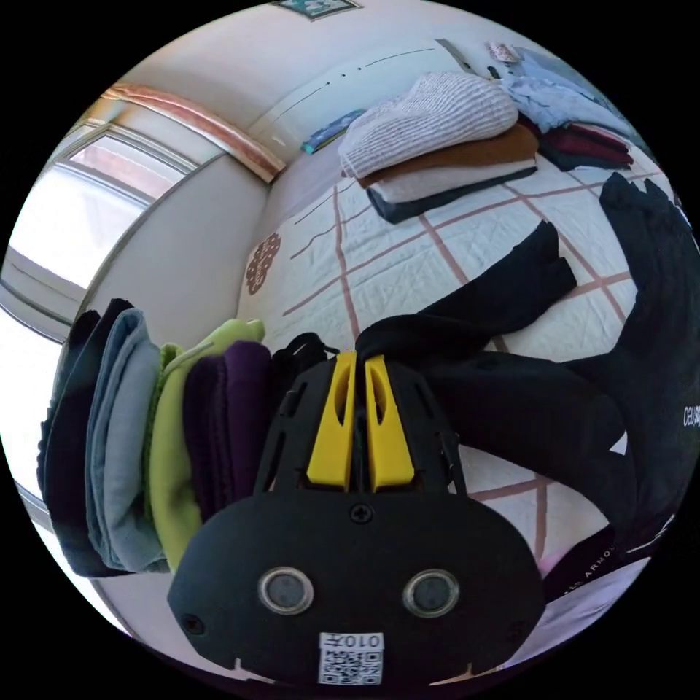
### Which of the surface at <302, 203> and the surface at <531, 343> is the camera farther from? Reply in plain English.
Looks like the surface at <302, 203>.

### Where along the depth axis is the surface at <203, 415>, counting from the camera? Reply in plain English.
Maybe 13.5 cm.

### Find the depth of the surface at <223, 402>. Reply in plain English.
Roughly 14.0 cm.

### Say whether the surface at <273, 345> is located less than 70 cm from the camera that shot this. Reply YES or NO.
YES

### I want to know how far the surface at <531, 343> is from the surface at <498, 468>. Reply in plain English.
Roughly 14.6 cm in a straight line.

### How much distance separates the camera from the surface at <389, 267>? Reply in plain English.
Approximately 33.1 cm.

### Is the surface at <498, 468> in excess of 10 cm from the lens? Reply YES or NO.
YES

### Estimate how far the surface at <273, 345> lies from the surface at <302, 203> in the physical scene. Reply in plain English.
Around 60.0 cm, point to point.

